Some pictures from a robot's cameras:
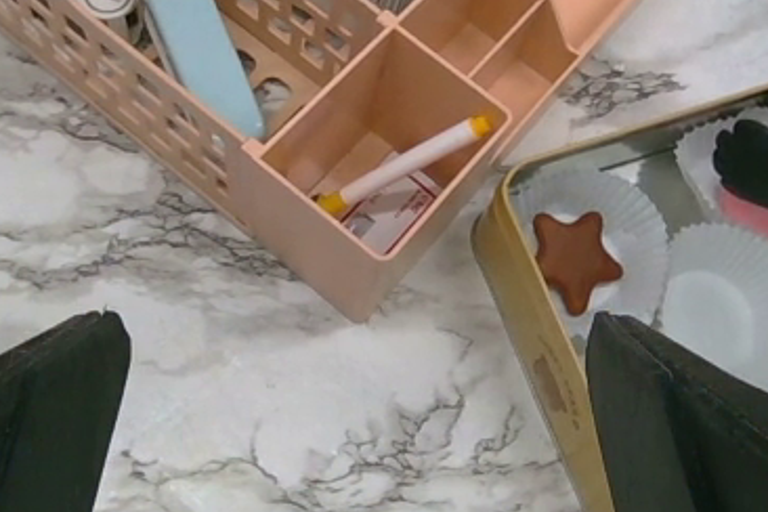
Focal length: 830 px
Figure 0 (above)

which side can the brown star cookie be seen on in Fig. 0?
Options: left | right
right
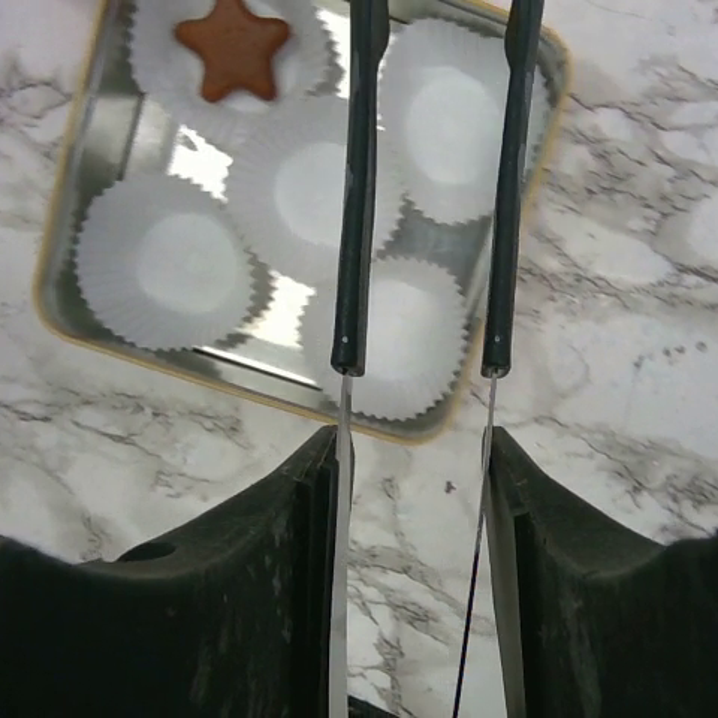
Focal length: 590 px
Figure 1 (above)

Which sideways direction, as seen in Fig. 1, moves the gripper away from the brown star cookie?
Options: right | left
right
